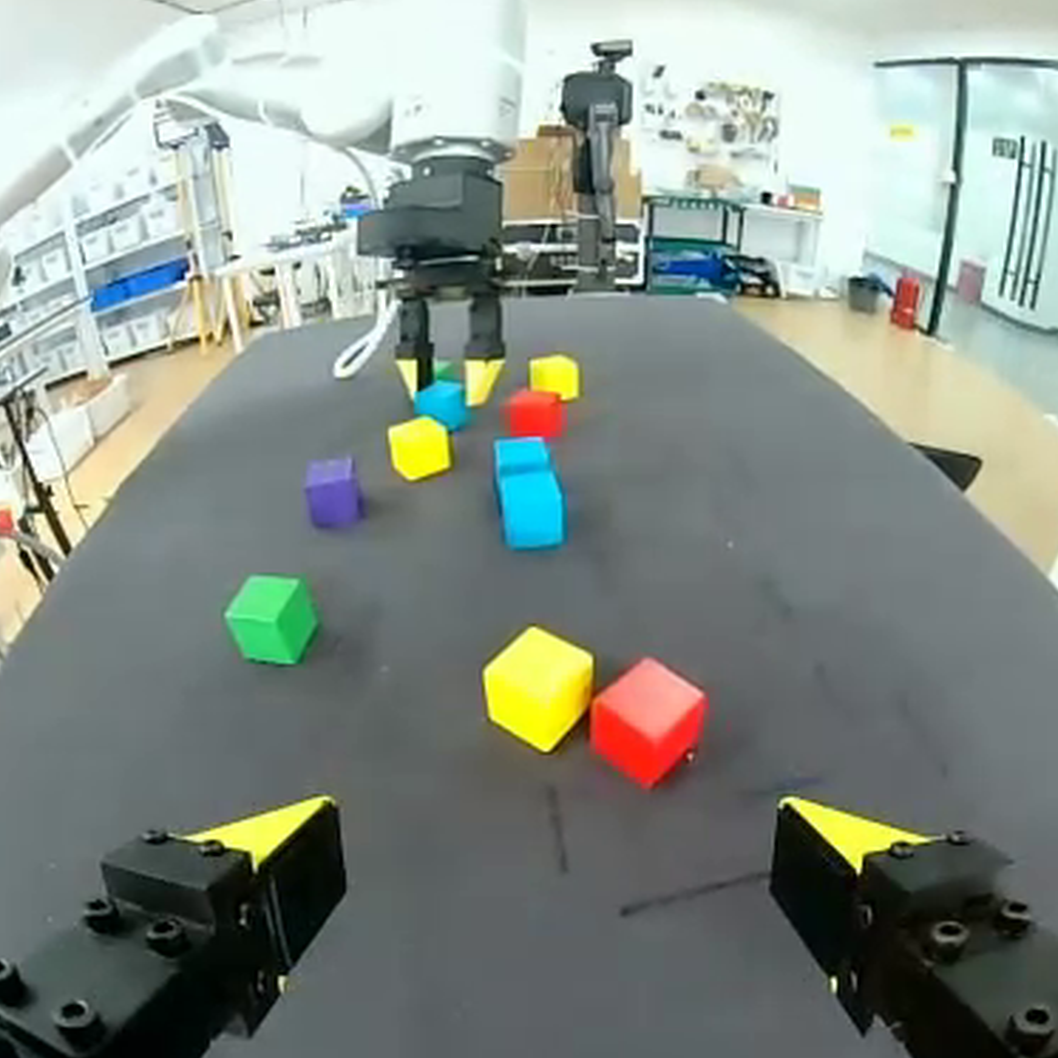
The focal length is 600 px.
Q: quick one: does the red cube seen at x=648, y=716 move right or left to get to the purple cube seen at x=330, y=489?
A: Left
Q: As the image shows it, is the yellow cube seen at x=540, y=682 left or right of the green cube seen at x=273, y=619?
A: Right
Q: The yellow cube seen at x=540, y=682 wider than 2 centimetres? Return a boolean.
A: True
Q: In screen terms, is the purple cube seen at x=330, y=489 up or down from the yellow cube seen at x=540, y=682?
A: Up
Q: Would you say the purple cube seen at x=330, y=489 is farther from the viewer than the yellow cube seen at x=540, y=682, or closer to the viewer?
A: Farther
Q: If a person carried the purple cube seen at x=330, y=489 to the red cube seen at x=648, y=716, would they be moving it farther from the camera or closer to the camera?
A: Closer
